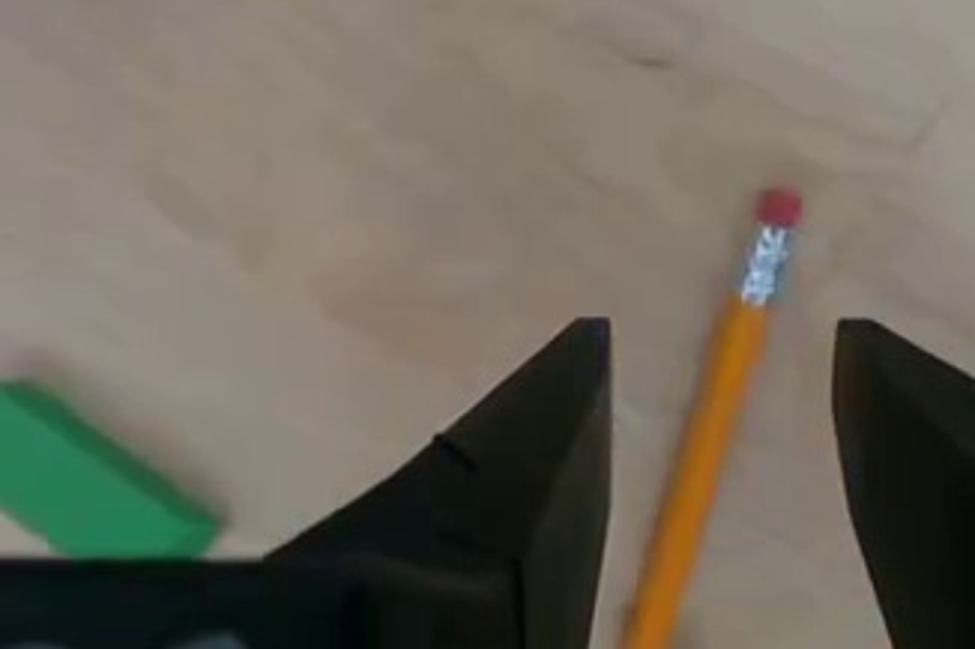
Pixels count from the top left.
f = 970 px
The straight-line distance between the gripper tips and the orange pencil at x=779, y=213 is 0.07 m.
